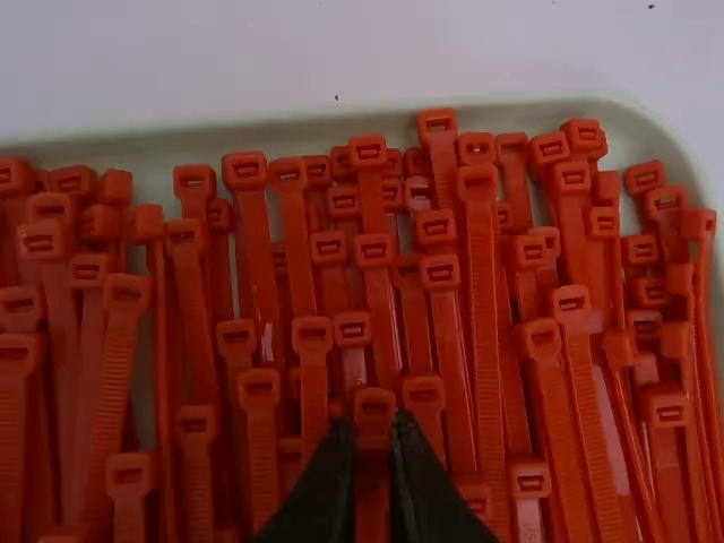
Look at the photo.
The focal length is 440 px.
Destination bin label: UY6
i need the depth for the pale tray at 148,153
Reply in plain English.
It's roughly 11.0 centimeters from the lens.
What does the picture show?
It shows a dark gripper at a pale tray full of red-orange cable ties.
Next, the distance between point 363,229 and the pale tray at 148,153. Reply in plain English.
Somewhere around 5.7 centimeters.
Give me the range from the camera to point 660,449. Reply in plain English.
Estimated at 10.6 centimeters.
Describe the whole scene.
Many red-orange cable ties lie packed together in a pale tray with a rounded corner, their square heads mostly pointing the same way. The tray rests on a white surface with a few small dark specks. Dark gripper fingers reach in from the bottom edge, around one of the ties.
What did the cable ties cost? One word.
Unknown
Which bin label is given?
The bin label given is UY6.
